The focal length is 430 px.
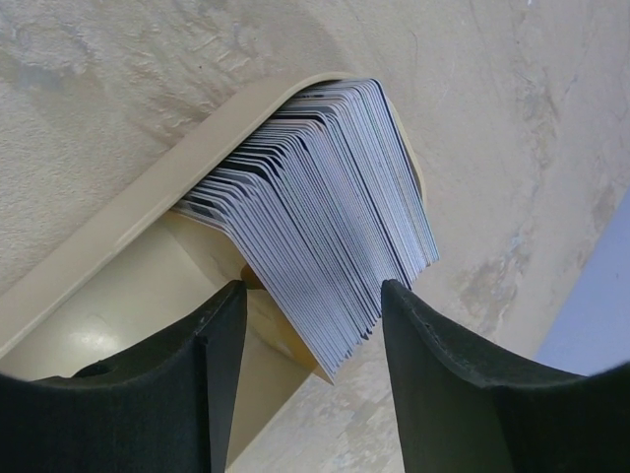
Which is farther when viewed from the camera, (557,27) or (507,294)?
(507,294)

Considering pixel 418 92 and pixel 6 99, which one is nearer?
pixel 6 99

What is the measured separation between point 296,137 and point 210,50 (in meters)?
0.062

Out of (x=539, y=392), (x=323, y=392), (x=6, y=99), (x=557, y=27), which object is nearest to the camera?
(x=539, y=392)

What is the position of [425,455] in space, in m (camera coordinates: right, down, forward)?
(0.023, 0.046, 0.088)

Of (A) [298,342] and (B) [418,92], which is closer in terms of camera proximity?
(A) [298,342]

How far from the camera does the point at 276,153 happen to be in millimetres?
125

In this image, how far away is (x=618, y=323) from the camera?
1.369 feet

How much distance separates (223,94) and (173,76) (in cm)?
2.0

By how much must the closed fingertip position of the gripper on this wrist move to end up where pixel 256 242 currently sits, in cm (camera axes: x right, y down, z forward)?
(-1.7, -1.6, -2.3)

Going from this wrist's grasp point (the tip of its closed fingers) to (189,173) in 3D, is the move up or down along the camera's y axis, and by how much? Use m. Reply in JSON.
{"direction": "up", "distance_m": 0.036}

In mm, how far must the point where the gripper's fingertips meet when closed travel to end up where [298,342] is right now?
22

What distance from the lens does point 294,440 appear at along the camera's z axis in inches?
10.00

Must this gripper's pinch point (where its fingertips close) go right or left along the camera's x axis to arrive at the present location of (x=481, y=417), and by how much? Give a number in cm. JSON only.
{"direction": "right", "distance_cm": 2.4}

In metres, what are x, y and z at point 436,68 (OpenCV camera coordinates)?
(0.066, -0.091, 0.233)

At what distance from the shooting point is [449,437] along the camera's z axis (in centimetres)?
7.3

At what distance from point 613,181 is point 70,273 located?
1.580ft

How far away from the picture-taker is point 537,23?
0.274 meters

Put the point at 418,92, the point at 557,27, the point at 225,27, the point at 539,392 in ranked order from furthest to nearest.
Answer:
1. the point at 557,27
2. the point at 418,92
3. the point at 225,27
4. the point at 539,392

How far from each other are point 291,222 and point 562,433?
0.317 ft

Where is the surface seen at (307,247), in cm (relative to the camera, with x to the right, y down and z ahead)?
(-0.2, 0.4, 13.8)

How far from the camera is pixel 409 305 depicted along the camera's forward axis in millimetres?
113

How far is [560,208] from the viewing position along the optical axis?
369 millimetres

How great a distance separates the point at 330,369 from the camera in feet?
0.514

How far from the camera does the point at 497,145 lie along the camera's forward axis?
0.287 meters

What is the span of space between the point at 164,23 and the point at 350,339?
5.15 inches
